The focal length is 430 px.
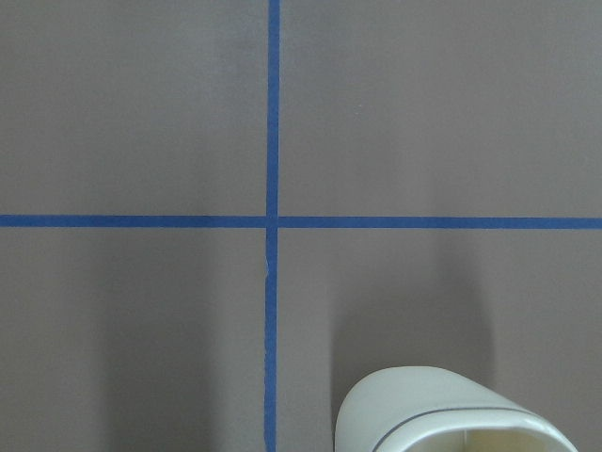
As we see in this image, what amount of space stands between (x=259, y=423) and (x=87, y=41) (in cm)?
35.7

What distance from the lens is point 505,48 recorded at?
401 mm

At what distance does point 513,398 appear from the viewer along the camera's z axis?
38.1cm

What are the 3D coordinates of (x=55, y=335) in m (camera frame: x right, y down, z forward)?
(-0.203, 0.092, 0.358)

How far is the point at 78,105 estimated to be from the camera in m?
0.371

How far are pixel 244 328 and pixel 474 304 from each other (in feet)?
0.664

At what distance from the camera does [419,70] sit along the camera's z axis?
0.393 m

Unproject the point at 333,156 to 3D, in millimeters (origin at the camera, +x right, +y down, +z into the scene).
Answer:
(28, -60, 382)

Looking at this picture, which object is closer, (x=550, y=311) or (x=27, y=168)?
(x=27, y=168)

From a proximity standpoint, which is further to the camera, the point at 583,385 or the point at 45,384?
the point at 583,385

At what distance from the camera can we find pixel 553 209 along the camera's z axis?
394 millimetres

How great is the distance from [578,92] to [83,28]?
45.0cm

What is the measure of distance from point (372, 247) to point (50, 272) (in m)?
0.272

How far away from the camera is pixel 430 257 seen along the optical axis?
1.258 ft

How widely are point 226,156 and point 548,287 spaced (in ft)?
1.015

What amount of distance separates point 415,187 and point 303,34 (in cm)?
16.9

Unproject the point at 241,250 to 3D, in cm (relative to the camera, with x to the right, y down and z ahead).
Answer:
(-5.2, 2.2, 37.2)

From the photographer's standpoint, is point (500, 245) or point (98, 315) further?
point (500, 245)

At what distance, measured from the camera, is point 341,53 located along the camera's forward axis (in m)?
0.389

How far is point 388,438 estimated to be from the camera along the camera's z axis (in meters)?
0.257

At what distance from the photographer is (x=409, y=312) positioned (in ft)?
1.243
